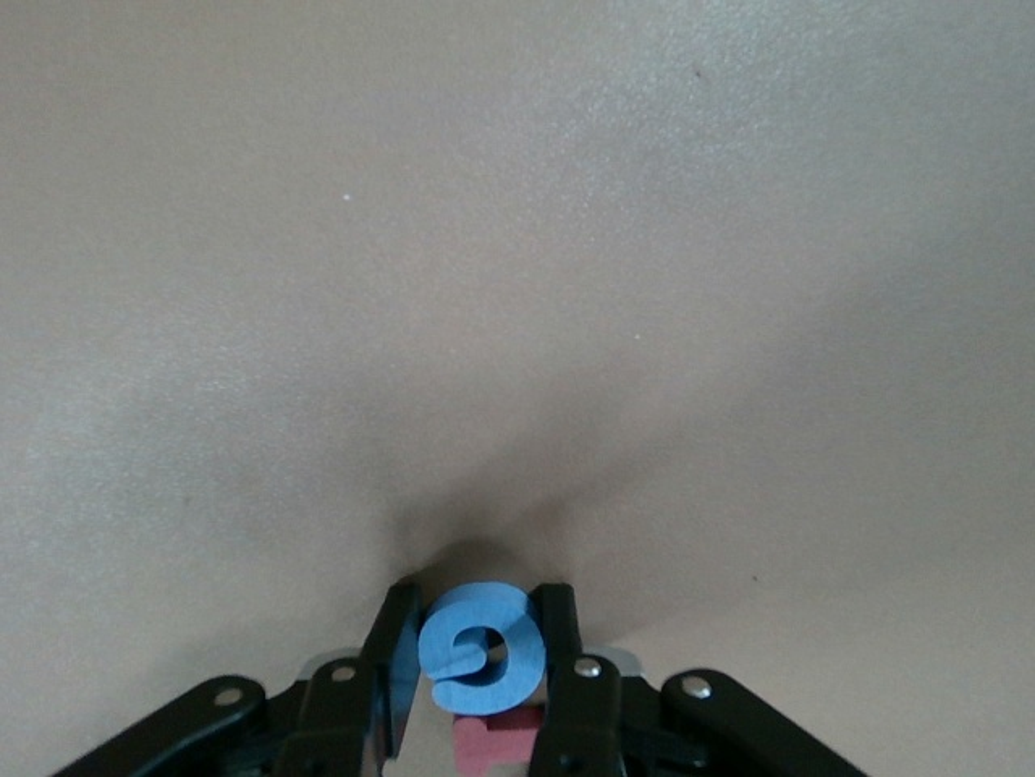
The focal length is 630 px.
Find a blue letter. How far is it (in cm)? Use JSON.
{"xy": [481, 648], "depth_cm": 14.7}
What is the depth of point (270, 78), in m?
0.137
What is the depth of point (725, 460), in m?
0.150
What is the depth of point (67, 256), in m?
0.143
